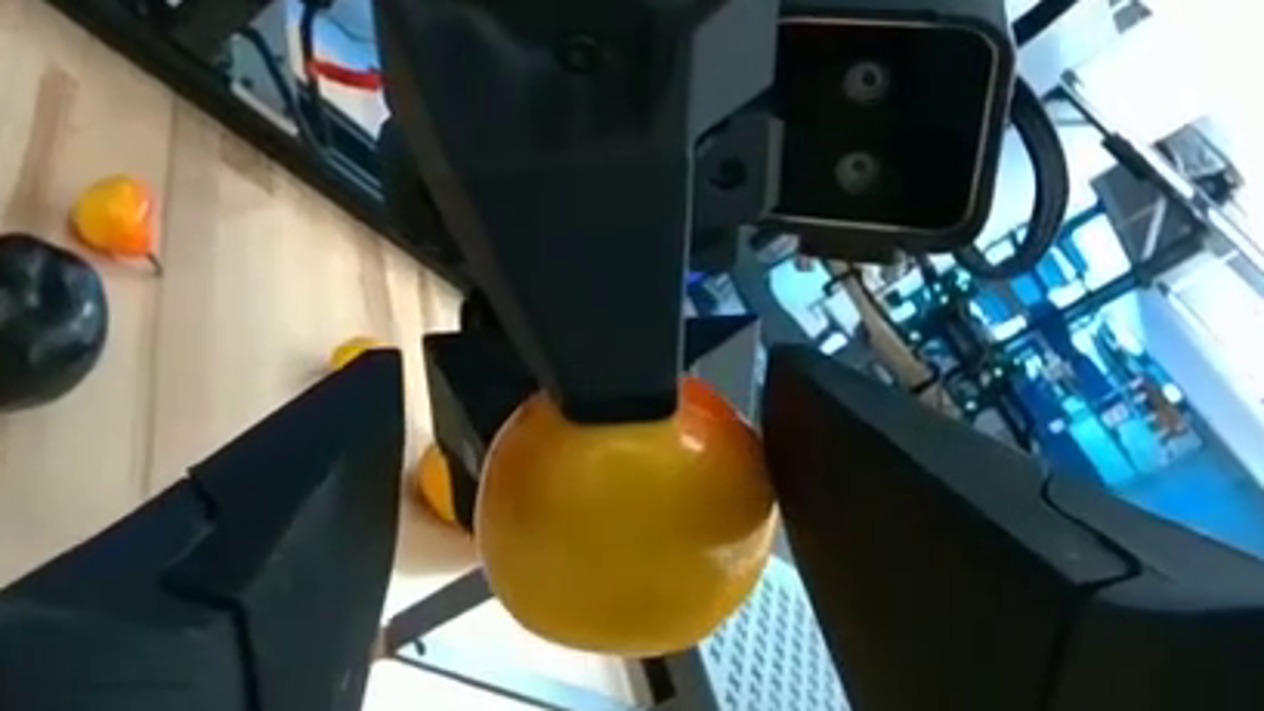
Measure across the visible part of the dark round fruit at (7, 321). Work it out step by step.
True span ≈ 5.5 cm
Edge pixels: (7, 236), (7, 409)
Span in the image = 409 − 236 = 173 px
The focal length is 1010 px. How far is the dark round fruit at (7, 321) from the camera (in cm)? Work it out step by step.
Depth = focal length × true span / span in the image = 1010 × 5.5 / 173 = 32.1 cm
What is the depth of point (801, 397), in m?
0.095
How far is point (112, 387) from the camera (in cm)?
38.3
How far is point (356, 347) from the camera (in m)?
0.526
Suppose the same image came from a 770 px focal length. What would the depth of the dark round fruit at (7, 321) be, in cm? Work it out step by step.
Depth = focal length × true span / span in the image = 770 × 5.5 / 173 = 24.5 cm
